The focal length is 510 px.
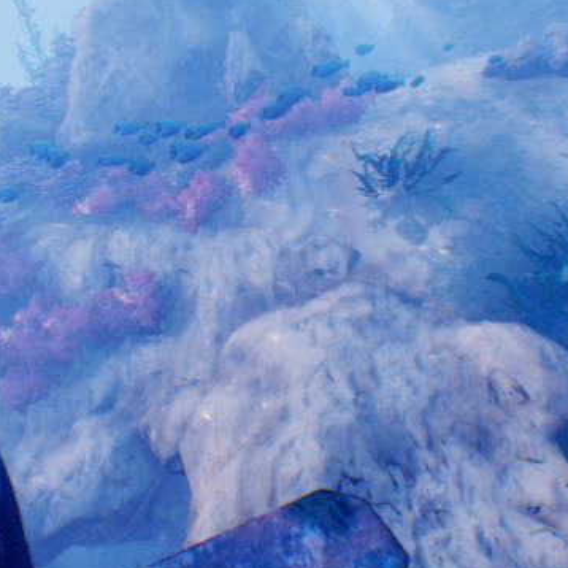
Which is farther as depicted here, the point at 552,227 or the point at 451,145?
the point at 451,145

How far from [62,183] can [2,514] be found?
1004cm

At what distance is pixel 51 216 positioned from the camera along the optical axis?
12.2m

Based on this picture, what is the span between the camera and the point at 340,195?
33.8 ft

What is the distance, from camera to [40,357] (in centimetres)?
1010

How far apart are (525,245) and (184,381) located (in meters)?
6.11

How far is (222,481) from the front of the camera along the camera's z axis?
647 centimetres

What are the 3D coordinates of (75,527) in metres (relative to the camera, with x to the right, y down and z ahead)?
(-3.53, 3.97, 8.79)

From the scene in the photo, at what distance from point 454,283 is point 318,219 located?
2.72 meters

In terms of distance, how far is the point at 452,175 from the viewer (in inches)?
360

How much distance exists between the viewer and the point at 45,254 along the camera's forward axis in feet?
37.5

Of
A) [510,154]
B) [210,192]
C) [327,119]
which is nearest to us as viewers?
[510,154]

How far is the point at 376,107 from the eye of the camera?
12.7 metres

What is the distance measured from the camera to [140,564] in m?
13.6

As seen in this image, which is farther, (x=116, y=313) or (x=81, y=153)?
(x=81, y=153)

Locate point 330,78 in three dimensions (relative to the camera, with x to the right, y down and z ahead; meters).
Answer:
(1.29, -5.84, 13.96)

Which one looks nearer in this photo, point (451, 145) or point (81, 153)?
point (451, 145)

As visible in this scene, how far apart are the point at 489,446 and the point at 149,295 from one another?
6.41m

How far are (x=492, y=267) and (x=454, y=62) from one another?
8.74 meters

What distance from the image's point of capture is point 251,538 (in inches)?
167

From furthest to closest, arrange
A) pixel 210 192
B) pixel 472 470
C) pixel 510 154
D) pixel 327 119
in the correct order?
pixel 327 119
pixel 210 192
pixel 510 154
pixel 472 470

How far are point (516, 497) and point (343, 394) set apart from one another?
1.98m

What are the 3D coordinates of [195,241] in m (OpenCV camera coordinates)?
(-1.92, -0.94, 10.70)
